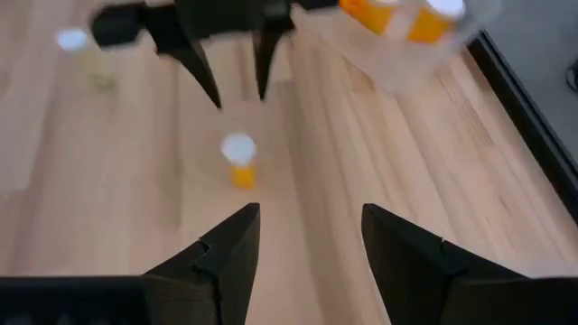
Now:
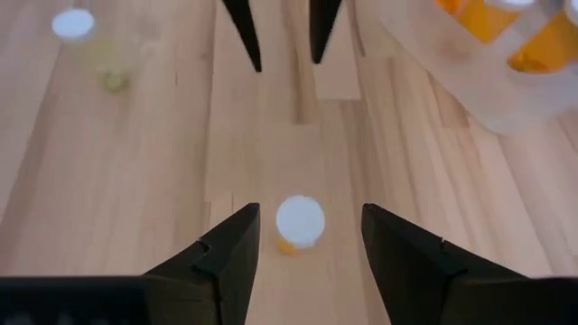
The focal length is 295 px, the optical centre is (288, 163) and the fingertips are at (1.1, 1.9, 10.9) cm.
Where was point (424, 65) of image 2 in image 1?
[340, 51]
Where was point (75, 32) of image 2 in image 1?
[75, 44]
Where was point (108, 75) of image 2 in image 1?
[99, 77]
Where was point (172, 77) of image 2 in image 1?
[147, 78]
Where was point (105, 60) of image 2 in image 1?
[96, 66]
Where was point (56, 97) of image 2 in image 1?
[59, 98]
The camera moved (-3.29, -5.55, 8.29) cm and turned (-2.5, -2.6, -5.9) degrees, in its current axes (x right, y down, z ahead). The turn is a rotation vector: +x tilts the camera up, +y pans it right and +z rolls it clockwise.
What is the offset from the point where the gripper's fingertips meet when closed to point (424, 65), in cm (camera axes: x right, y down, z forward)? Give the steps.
Same point in image 1: (340, 51)
Lens distortion: small
With the camera's turn undone = (340, 51) rotated by (2.5, 2.6, 5.9) degrees = (367, 42)
Parallax in x = 367 − 424 = -57 px
Pixels from centre = 367 − 288 = 79 px
Depth = (focal length × move right − pixels from centre × move ahead) ÷ parallax = (295 × (-3.29) − 79 × 8.29) ÷ (-57) = (-970.55 − 654.91) ÷ (-57) = -1625.46 ÷ (-57) = 28.5 cm
Right of the camera ≈ 13.4 cm
Down from the camera ≈ -9.6 cm
From the fingertips = (right, down, depth) − fingertips = (13.4, -9.6, 28.5) − (1.1, 1.9, 10.9) = (12.3, -11.5, 17.6) cm
Between the fingers? no
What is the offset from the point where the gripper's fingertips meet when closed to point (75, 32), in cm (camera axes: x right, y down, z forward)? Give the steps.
Same point in image 1: (75, 44)
Lens distortion: small
With the camera's turn undone = (75, 44) rotated by (2.5, 2.6, 5.9) degrees = (104, 12)
Parallax in x = 104 − 75 = 29 px
Pixels from centre = 104 − 288 = -184 px
Depth = (focal length × move right − pixels from centre × move ahead) ÷ parallax = (295 × (-3.29) − (-184) × 8.29) ÷ 29 = (-970.55 − (-1525.36)) ÷ 29 = 554.81 ÷ 29 = 19.1 cm
Right of the camera ≈ -14.0 cm
Down from the camera ≈ -8.6 cm
From the fingertips = (right, down, depth) − fingertips = (-14.0, -8.6, 19.1) − (1.1, 1.9, 10.9) = (-15.1, -10.5, 8.2) cm
Between the fingers? no
